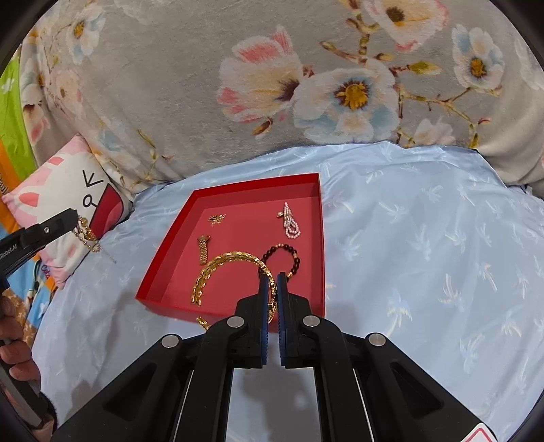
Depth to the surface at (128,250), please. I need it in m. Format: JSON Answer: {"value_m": 0.39}
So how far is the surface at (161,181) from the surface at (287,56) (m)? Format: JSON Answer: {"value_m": 0.47}
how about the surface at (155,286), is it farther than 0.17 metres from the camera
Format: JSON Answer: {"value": true}
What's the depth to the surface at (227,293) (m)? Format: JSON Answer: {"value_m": 0.27}
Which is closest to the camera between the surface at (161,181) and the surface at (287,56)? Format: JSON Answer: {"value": "surface at (287,56)"}
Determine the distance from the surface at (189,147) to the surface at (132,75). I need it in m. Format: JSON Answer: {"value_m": 0.24}
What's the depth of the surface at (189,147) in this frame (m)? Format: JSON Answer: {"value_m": 0.45}
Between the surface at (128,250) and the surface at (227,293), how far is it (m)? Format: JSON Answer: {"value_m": 0.29}
